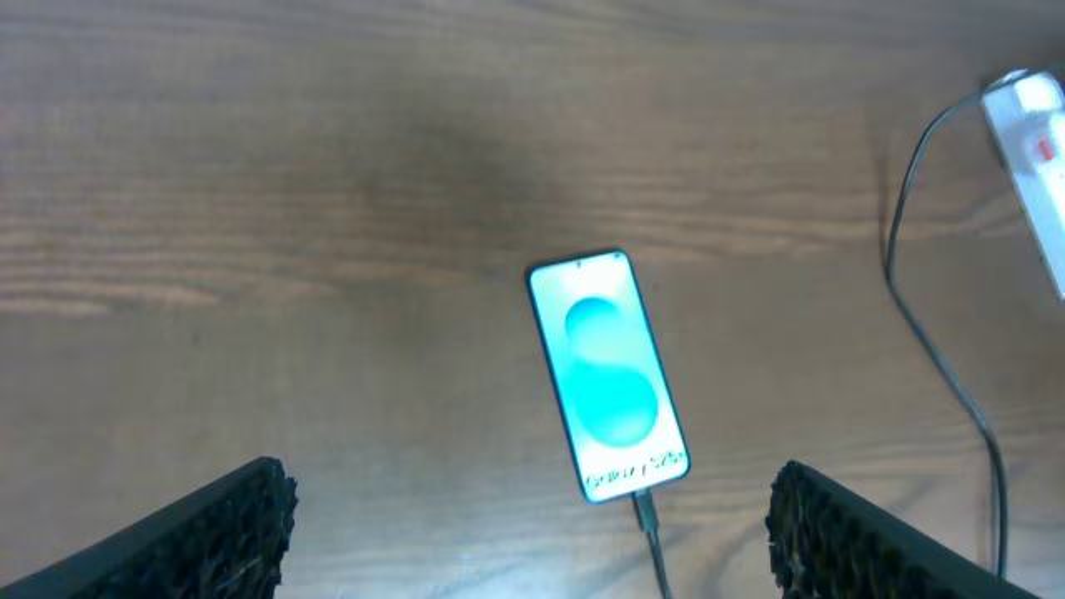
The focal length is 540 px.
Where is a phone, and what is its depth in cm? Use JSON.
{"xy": [611, 388], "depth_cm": 35.8}
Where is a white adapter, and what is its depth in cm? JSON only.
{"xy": [1022, 102], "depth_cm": 46.6}
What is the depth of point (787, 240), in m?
0.42
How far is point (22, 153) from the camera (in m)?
0.34
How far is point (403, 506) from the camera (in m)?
0.32
